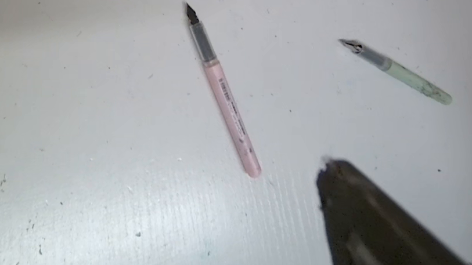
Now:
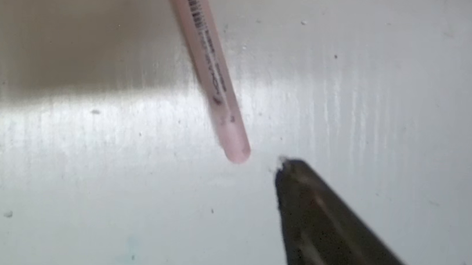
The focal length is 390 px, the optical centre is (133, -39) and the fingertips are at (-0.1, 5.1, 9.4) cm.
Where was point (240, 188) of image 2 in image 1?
[257, 195]
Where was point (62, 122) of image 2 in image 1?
[162, 167]
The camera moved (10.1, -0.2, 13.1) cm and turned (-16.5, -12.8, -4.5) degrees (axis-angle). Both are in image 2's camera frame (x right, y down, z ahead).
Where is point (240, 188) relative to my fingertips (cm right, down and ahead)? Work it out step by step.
Same point in image 1: (257, 195)
Lens distortion: small
Corrected for the turn = (257, 195) rotated by (16.5, 12.8, 4.5) degrees = (324, 86)
Disparity in y = 86 - 188 = -102 px
Pixels from centre = 86 - (-39) = 125 px
Depth = (focal length * move down - pixels from centre * move ahead) / disparity = (390 * (-0.2) - 125 * 13.1) / (-102) = (-78 - 1637.5) / (-102) = -1715.5 / (-102) = 16.8 cm
Right of the camera ≈ 4.7 cm
Down from the camera ≈ 9.1 cm
Offset = (right, down, depth) - fingertips = (4.7, 9.1, 16.8) - (-0.1, 5.1, 9.4) = (4.8, 4.0, 7.4) cm
Would closing now pinch that exact spot? no
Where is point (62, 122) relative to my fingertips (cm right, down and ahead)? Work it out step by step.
Same point in image 1: (162, 167)
Lens distortion: small
Corrected for the turn = (162, 167) rotated by (16.5, 12.8, 4.5) degrees = (234, 48)
Disparity in x = 234 - 62 = 172 px
Pixels from centre = 234 - 133 = 101 px
Depth = (focal length * move right - pixels from centre * move ahead) / disparity = (390 * 10.1 - 101 * 13.1) / 172 = (3939 - 1323.1) / 172 = 2615.9 / 172 = 15.2 cm
Right of the camera ≈ -2.8 cm
Down from the camera ≈ 5.9 cm
Offset = (right, down, depth) - fingertips = (-2.8, 5.9, 15.2) - (-0.1, 5.1, 9.4) = (-2.7, 0.8, 5.8) cm
Would closing now pinch that exact spot? no
